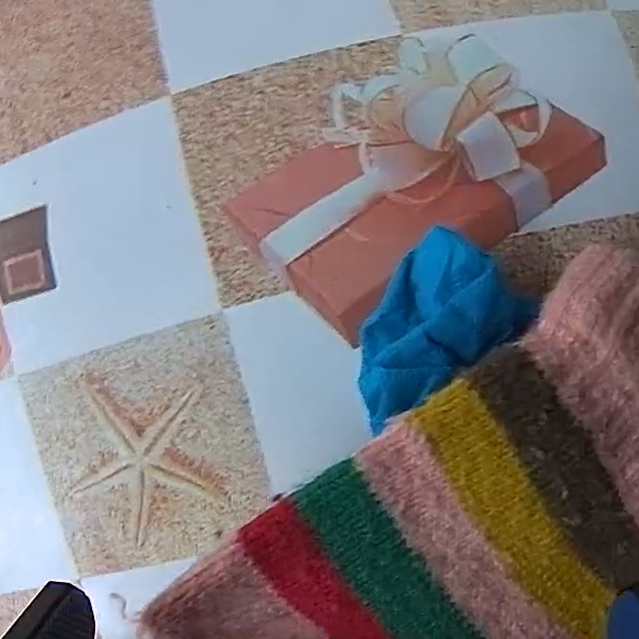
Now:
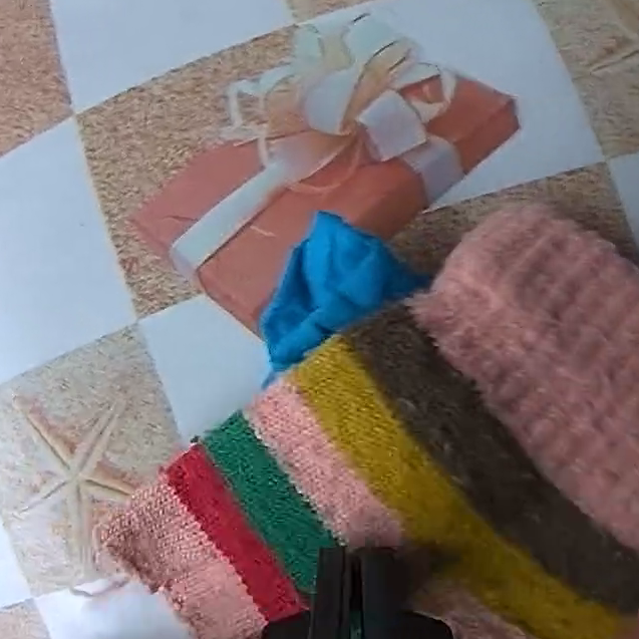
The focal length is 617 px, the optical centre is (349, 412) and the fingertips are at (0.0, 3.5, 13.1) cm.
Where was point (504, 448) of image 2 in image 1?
[606, 491]
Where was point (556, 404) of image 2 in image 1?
out of view
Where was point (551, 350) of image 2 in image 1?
out of view
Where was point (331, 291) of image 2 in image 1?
[442, 304]
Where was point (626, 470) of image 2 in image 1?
out of view
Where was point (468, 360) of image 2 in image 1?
[583, 409]
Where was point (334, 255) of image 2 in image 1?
[450, 269]
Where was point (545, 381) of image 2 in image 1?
out of view
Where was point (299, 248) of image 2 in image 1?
[408, 259]
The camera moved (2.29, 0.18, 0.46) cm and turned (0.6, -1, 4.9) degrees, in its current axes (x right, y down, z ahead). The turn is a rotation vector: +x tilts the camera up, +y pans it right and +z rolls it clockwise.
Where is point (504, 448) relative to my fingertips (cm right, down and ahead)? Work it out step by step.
In image 1: (606, 491)
Lens distortion: too large to triangulate
Depth ≈ 11.7 cm
Right of the camera = (x − centre x) × depth ÷ focal length = (504 − 349) × 11.7 ÷ 617 = 2.9 cm
Down from the camera = (y − centre y) × depth ÷ focal length = (448 − 412) × 11.7 ÷ 617 = 0.7 cm
From the fingertips = (right, down, depth) − fingertips = (2.9, 0.7, 11.7) − (0.0, 3.5, 13.1) = (2.9, -2.8, -1.4) cm
Between the fingers? no
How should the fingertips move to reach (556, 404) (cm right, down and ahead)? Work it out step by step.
In image 1: out of view, so can't triangulate
Depth ≈ 11.7 cm
Right of the camera ≈ 4.1 cm
Down from the camera ≈ -0.2 cm
From the fingertips = (right, down, depth) − fingertips = (4.1, -0.2, 11.7) − (0.0, 3.5, 13.1) = (4.1, -3.7, -1.4) cm
Between the fingers? no
